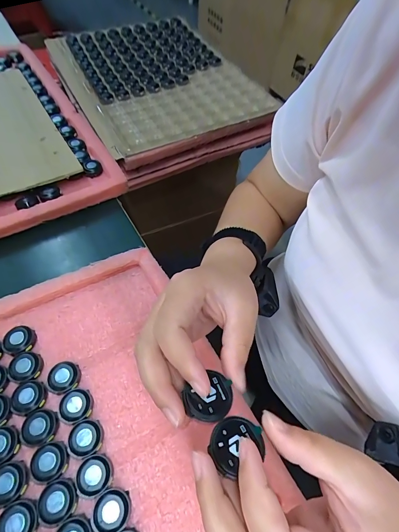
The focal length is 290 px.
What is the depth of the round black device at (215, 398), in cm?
17.1
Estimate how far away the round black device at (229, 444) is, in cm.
15.7
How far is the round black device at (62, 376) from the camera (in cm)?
28.9
